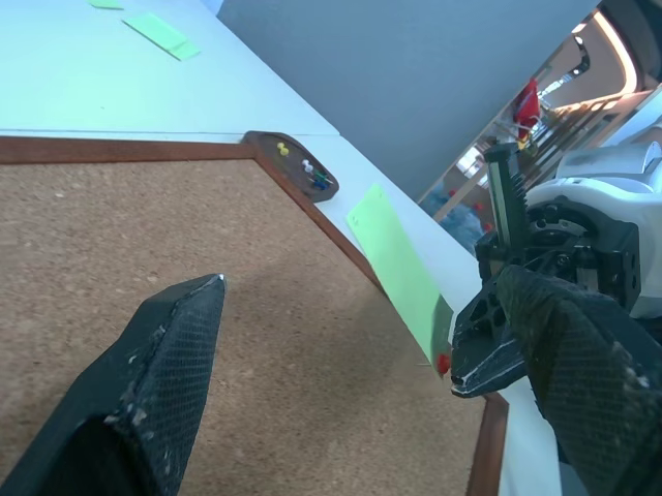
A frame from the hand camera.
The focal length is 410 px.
Q1. depth of the yellow pushpin @ (283, 150)
Give it in m.
A1. Roughly 0.399 meters from the viewpoint.

Q2. Of the surface at (276, 354) and the darker pushpin @ (321, 181), which sits deeper in the scene?
A2. The darker pushpin @ (321, 181), I'd say.

Q3. Give me the range from the camera to the surface at (634, 452). Give it in m.
A3. That's 0.060 meters.

Q4. Checking: how far is the surface at (367, 306) from my camera right now? Give it in m.
A4. The camera is 0.283 meters from the surface at (367, 306).

Q5. What is the distance between the camera and the surface at (226, 196)? Give it in m.
A5. 0.271 meters from the camera.

Q6. Which is the closer of the two, the surface at (383, 447) or the surface at (223, 454)?
A6. The surface at (223, 454), by the look of it.

Q7. Q: distance between the surface at (276, 354) and the yellow pushpin @ (283, 150)? Give it in m.
A7. roughly 0.252 meters

